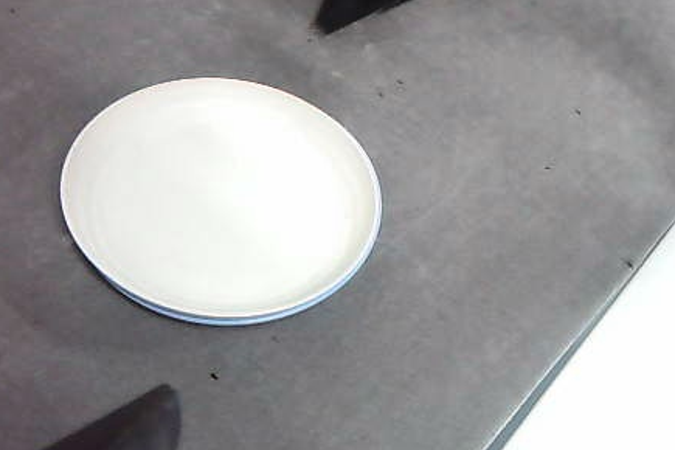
is the white plate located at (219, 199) left of the jaws Answer: yes
How much does the wrist need to advance for the fingertips to be even with the white plate? Answer in centimetres. A rough figure will do. Just the number. Answer: 37
